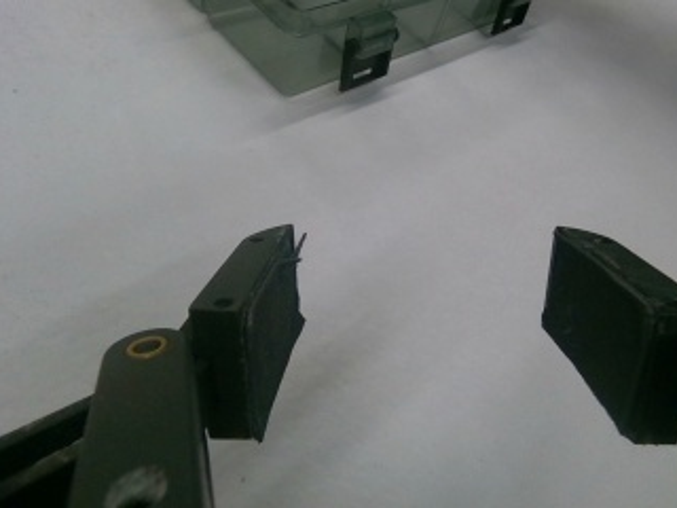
> Do you think the surface at x=606, y=335 or the surface at x=428, y=282 is closer to the camera?
surface at x=606, y=335
> depth from camera for the surface at x=127, y=225
Use inches.
6.1
> Is the gap between the camera and the surface at x=248, y=333 smaller than 1 in? Answer yes or no.
No
> From this vantage point, how far off is the surface at x=178, y=130 in inches?
7.2
